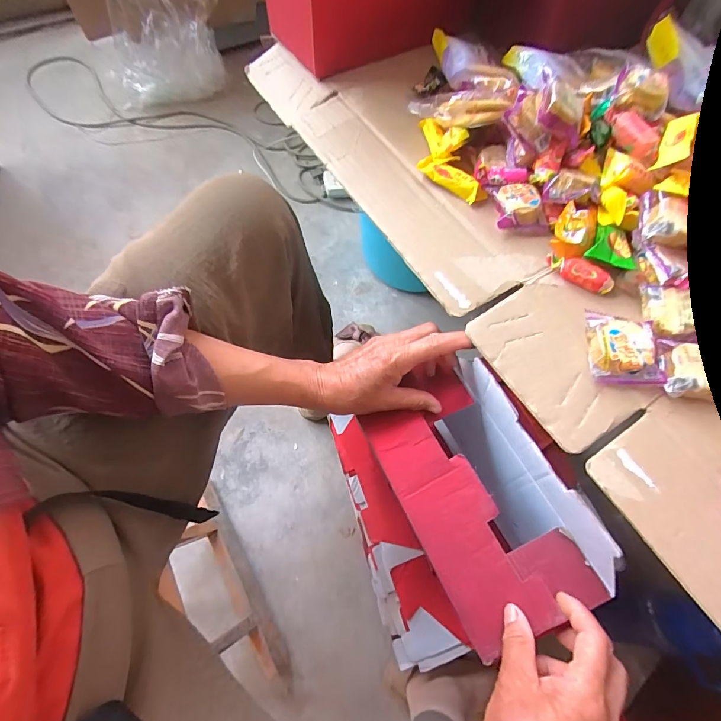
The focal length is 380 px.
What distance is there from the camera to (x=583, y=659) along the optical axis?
258mm

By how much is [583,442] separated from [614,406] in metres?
0.040

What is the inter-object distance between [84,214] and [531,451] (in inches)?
47.98

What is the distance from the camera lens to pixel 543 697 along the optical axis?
0.811ft

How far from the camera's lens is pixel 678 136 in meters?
0.328

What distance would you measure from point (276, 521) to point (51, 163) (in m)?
1.190

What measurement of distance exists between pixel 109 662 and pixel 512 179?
50.2 cm

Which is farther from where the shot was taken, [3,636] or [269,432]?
[269,432]

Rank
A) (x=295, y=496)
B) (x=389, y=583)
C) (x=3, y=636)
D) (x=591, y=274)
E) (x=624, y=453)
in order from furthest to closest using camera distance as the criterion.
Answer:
(x=295, y=496)
(x=389, y=583)
(x=591, y=274)
(x=624, y=453)
(x=3, y=636)

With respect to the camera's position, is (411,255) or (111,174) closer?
(411,255)

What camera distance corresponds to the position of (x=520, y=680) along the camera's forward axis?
256mm

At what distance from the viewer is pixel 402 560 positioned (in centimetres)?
55.5

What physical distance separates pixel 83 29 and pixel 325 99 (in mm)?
1193

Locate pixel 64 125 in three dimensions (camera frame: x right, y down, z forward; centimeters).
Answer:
(-86.1, -68.4, 111.0)

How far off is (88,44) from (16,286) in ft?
4.630

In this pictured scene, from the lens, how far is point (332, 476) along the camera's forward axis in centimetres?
72.4

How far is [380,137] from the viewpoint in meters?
0.437

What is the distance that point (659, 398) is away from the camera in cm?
30.3

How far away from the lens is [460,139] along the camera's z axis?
387 mm

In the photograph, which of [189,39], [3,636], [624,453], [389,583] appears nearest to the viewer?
[3,636]

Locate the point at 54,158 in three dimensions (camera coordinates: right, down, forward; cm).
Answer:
(-87.5, -57.7, 108.8)

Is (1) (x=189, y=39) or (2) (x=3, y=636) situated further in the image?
(1) (x=189, y=39)

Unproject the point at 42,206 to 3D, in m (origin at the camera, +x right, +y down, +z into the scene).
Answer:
(-0.856, -0.414, 1.027)
